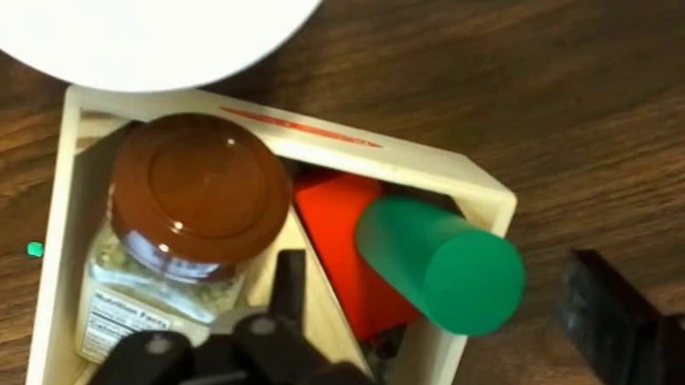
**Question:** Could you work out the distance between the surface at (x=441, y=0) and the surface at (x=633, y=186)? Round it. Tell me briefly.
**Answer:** I'd say 11 cm.

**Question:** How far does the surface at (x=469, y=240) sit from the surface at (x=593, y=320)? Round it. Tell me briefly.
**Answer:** Just about 3 cm.

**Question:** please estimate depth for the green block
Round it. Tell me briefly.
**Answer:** 16 cm, roughly.

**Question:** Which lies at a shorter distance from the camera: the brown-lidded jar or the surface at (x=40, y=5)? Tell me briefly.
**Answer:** Going with the surface at (x=40, y=5).

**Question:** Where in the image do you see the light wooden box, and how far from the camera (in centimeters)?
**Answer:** (x=54, y=291), 18 cm

